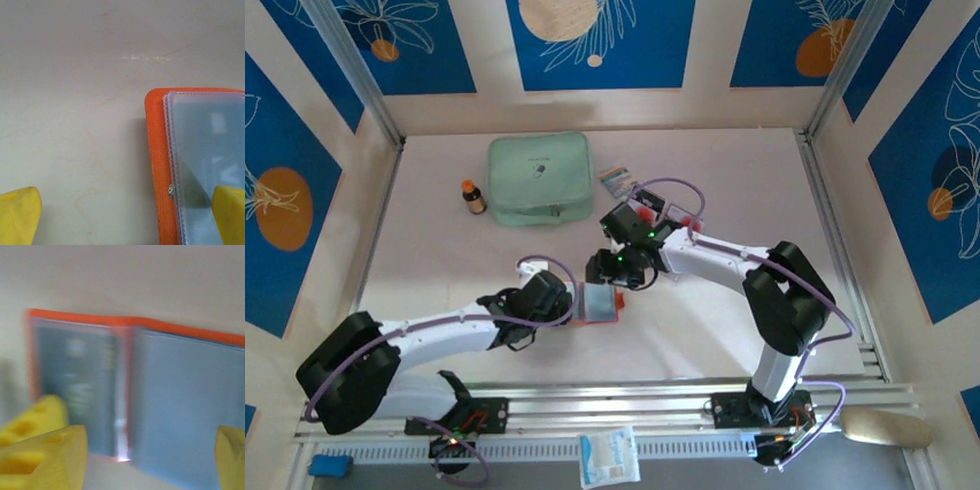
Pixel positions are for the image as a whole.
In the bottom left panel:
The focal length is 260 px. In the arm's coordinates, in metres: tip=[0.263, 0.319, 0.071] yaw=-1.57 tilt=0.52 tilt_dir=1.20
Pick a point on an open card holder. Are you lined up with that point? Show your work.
Open card holder: at (189, 390)
Where the gripper would land: (195, 386)
Gap right in the picture ≈ -0.003 m
Gap up in the picture ≈ -0.003 m
Picture right, in the arm's axes = (cos(yaw), sin(yaw)) = (cos(-1.57), sin(-1.57)) = (0.001, -1.000)
Picture up, in the arm's axes = (-sin(yaw), cos(yaw)) = (1.000, 0.001)
Move = gap right * picture right + gap up * picture up = -0.003 * (0.001, -1.000) + (-0.003) * (1.000, 0.001) = (-0.003, 0.003) m
Goal = tip + move = (0.263, 0.319) + (-0.003, 0.003) = (0.260, 0.322) m
Length of the move = sqrt((-0.003)^2 + 0.003^2) = 0.004 m
Lined up (within 0.02 m)? 0.004 < 0.02, so yes
